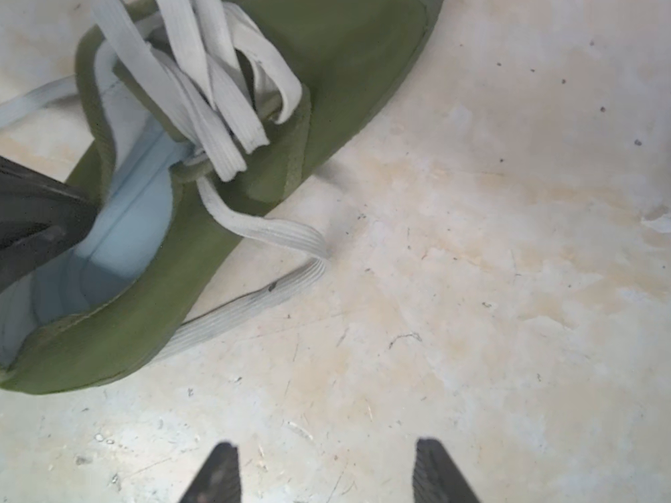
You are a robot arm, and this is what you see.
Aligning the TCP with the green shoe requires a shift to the left.
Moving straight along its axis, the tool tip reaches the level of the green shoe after 116 mm.
